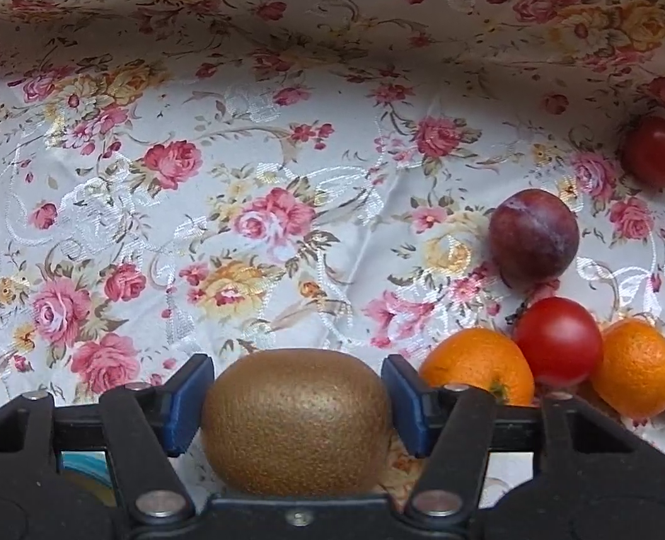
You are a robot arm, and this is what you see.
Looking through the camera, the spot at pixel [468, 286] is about 18.8 cm away.
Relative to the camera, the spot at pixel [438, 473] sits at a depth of 7.1 cm.
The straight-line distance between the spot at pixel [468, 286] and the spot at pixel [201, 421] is 11.7 cm.
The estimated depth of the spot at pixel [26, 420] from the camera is 7.9 cm.
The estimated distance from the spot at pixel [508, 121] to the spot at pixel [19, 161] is 24.1 cm.
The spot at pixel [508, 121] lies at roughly 21.2 cm from the camera.
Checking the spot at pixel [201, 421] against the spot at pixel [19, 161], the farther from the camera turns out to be the spot at pixel [19, 161].
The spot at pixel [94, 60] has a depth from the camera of 20.3 cm.
